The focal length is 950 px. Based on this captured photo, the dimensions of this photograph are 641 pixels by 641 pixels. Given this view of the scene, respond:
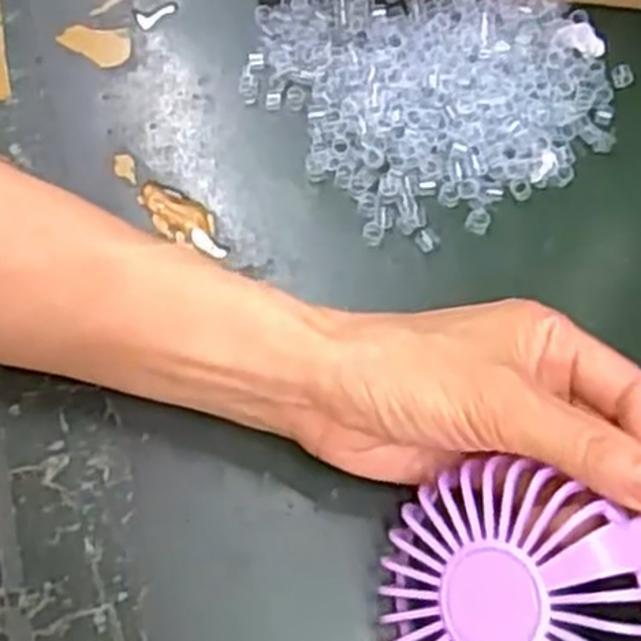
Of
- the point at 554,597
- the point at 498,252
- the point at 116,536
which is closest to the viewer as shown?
the point at 554,597

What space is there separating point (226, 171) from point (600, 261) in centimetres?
16.6

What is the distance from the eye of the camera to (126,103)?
42.5cm

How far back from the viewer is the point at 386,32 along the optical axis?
0.43m

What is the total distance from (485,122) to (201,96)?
13.0cm

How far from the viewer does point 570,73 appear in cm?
43.0

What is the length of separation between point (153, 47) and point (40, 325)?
16.7 centimetres

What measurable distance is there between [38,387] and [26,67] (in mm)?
155

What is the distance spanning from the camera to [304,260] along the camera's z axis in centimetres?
40.7

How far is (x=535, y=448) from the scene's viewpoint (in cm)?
30.8

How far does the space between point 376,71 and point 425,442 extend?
7.26 inches

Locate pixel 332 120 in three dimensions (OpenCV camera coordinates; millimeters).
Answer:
(5, -90, 418)

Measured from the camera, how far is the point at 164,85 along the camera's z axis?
429 millimetres

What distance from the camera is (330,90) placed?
16.67 inches

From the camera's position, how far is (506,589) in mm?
302

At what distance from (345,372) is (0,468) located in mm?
141

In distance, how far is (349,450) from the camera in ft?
1.09

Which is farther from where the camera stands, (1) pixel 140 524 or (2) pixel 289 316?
(1) pixel 140 524

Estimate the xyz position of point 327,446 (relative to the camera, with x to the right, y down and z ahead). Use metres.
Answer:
(0.002, 0.041, 0.332)

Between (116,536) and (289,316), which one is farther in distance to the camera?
(116,536)

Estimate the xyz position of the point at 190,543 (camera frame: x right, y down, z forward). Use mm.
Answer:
(-47, 78, 359)

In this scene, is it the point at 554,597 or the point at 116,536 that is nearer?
the point at 554,597

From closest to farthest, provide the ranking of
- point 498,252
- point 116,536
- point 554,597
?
point 554,597 < point 116,536 < point 498,252
